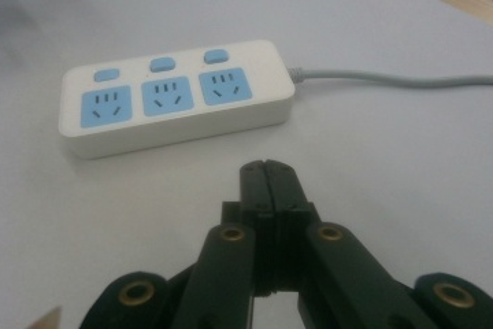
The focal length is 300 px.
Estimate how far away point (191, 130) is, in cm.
21.6
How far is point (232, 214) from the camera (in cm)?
9.1
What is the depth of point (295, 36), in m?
0.296
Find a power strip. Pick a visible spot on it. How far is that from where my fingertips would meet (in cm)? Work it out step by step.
Where the fingertips would meet: pixel (261, 181), depth ≈ 11.2 cm
Power strip: pixel (166, 99), depth ≈ 21.0 cm
Ahead = object depth - fingertip depth = 21.0 - 11.2 = 9.8 cm
Right of the fingertips ≈ -5.9 cm
Down from the fingertips ≈ -5.2 cm
Distance = sqrt(ahead^2 + right^2 + down^2) = sqrt(9.8^2 + (-5.9)^2 + (-5.2)^2) = 12.6 cm
